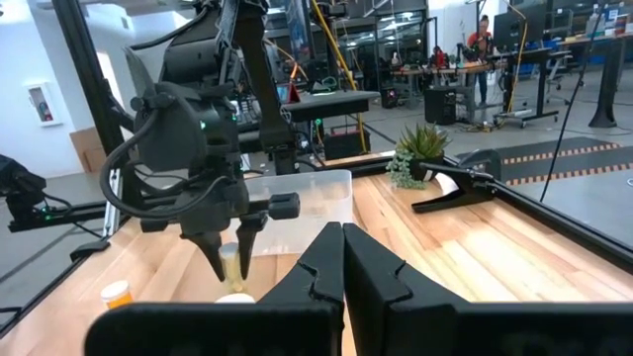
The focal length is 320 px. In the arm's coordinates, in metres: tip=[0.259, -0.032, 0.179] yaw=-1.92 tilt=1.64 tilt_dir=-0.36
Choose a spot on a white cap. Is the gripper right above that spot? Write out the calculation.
White cap: at (115, 291)
Spot straight below the gripper: below the image
Offset right in the image ≈ -0.237 m
Offset up in the image ≈ 0.187 m
Image right, in the arm's axes = (cos(yaw), sin(yaw)) = (cos(-1.92), sin(-1.92)) = (-0.342, -0.940)
Image up, in the arm's axes = (-sin(yaw), cos(yaw)) = (0.940, -0.342)
Move = offset right × image right + offset up × image up = -0.237 × (-0.342, -0.940) + 0.187 × (0.940, -0.342) = (0.257, 0.159) m
New position = tip + move = (0.259, -0.032) + (0.257, 0.159) = (0.516, 0.127) m
Distance to move = √(0.257² + 0.159²) = 0.302 m
Lined up (within 0.02 m)? 0.302 ≥ 0.02, so no
